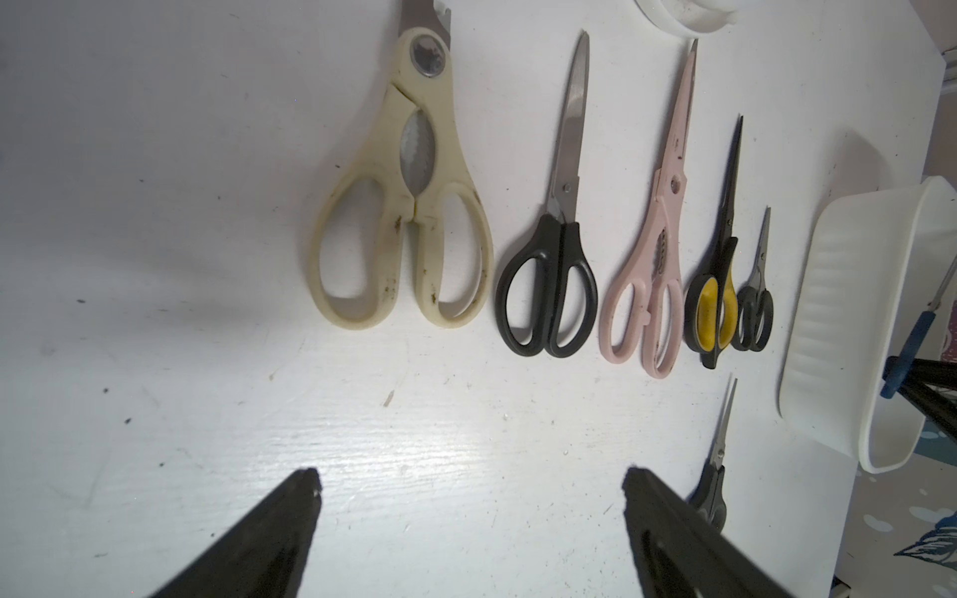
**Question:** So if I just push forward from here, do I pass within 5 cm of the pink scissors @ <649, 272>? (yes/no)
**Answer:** No

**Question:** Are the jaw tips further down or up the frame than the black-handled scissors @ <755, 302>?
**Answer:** Down

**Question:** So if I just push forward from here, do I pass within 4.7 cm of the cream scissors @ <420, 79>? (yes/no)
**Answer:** No

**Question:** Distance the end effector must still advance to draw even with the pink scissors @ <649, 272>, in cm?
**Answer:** 14.2 cm

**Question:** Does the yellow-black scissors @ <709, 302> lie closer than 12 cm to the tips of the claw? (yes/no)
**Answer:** No

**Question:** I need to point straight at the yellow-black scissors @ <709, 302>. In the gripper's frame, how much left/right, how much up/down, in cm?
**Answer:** Right: 17.8 cm / down: 3.2 cm

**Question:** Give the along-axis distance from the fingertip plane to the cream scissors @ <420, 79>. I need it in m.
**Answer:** 0.102 m

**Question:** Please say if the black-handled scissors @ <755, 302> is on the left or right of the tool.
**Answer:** Right

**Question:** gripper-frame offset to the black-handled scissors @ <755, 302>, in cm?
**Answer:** Right: 24.4 cm / down: 4.9 cm / forward: 19.2 cm

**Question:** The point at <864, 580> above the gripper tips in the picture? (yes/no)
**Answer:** No

